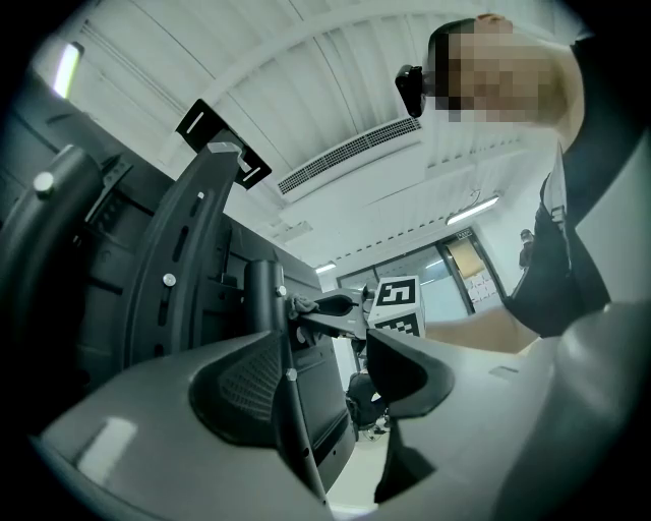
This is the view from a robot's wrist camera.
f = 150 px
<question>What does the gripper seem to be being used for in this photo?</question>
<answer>Handling a black-and-white marker cube</answer>
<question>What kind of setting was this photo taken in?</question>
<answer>An indoor room</answer>
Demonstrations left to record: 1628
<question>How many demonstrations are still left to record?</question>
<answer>There are 1628 demonstrations left to record.</answer>
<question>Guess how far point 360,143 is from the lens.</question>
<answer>109 cm</answer>
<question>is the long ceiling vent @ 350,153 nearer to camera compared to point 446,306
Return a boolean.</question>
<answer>true</answer>
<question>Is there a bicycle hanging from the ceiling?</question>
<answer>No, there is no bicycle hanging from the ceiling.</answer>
